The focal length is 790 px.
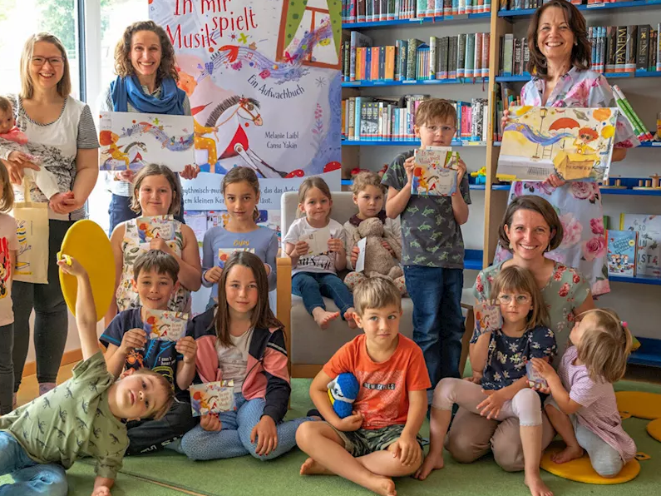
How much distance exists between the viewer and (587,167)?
3011 millimetres

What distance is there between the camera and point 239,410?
287 centimetres

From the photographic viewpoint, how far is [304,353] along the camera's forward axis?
11.8 ft

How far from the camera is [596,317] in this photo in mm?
2625

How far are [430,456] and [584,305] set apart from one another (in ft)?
2.61

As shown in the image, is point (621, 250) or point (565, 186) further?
point (621, 250)

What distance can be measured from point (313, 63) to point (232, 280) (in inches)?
64.8

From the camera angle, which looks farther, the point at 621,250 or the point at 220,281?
the point at 621,250

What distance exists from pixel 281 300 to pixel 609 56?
2253 millimetres

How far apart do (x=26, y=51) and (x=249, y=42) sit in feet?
4.27

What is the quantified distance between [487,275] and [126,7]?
3020mm

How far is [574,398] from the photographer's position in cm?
265

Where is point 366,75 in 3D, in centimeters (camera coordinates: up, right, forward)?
(106, 22, 490)

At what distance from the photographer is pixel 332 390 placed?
2.70m

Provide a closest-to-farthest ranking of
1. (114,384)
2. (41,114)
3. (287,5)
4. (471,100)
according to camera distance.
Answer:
(114,384), (41,114), (287,5), (471,100)

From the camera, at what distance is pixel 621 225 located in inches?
173

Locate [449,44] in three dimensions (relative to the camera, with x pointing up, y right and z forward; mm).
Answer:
(1178, 686, 4663)

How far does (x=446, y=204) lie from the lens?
3.23 metres

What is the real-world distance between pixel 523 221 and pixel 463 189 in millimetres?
441

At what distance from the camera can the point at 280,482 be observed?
2574mm

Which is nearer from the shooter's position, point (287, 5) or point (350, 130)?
point (287, 5)

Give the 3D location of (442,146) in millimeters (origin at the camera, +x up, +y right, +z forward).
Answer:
(398, 436, 3137)

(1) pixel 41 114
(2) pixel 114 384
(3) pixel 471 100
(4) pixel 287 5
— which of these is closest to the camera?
(2) pixel 114 384
